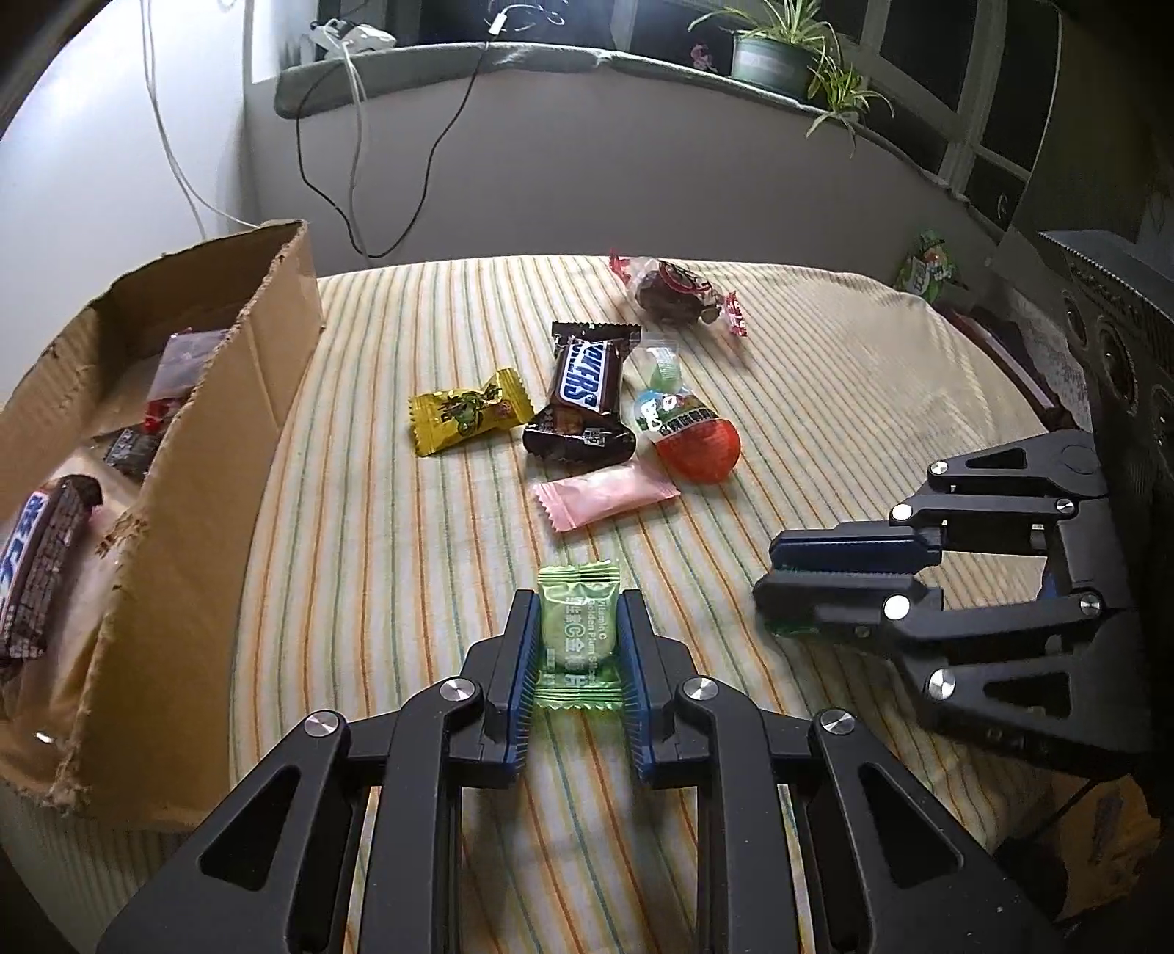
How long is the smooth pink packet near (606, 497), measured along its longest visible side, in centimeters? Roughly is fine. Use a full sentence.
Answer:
In the real world, the longest dimension of the smooth pink packet near (606, 497) is about 5 cm.
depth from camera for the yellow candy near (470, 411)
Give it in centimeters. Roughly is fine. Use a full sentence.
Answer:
The distance between the lens and the yellow candy near (470, 411) is 17 cm.
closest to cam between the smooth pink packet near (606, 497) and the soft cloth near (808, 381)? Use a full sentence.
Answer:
Comparing the smooth pink packet near (606, 497) and the soft cloth near (808, 381), the smaller distance from the camera belongs to the smooth pink packet.
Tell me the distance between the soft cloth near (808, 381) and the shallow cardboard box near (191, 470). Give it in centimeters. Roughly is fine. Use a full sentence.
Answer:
The estimated distance from the shallow cardboard box near (191, 470) to the soft cloth near (808, 381) is 28 cm.
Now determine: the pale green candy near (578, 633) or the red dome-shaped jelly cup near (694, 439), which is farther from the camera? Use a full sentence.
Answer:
Of the pale green candy near (578, 633) and the red dome-shaped jelly cup near (694, 439), the camera is farther from the red dome-shaped jelly cup.
